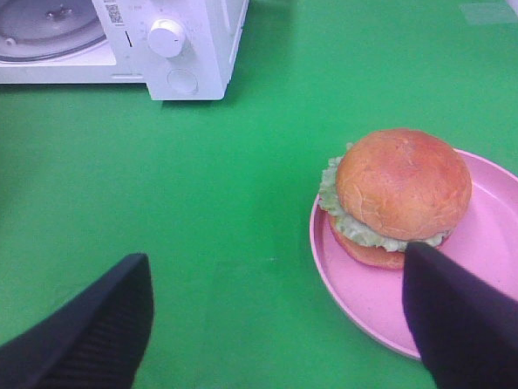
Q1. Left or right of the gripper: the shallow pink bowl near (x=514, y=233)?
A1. right

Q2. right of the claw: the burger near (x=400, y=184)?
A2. yes

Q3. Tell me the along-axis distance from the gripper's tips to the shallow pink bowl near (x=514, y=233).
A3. approximately 23.9 cm

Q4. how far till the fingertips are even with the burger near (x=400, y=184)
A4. approximately 19.7 cm

